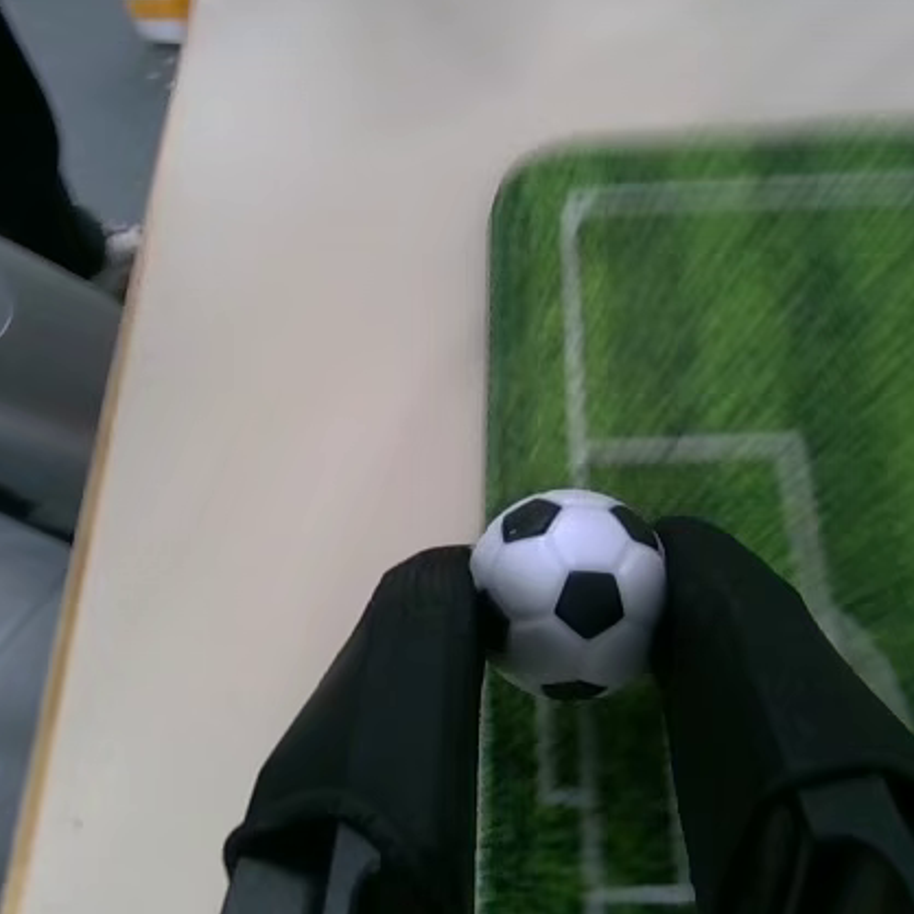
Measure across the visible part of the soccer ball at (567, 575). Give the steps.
Actual size ≈ 2.1 cm
Opposite edges: (561, 493), (577, 700)
Size in pixels = √((577 - 561)² + (700 - 493)²) = 208 px
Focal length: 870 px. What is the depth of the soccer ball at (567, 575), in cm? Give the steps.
Distance = focal length · actual size / size in pixels = 870 · 2.1 / 208 = 8.8 cm
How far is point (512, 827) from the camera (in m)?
0.102
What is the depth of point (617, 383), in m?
0.129
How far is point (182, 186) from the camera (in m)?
0.157
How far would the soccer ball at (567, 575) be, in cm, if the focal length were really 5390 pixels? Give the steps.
Distance = focal length · actual size / size in pixels = 5390 · 2.1 / 208 = 54.4 cm
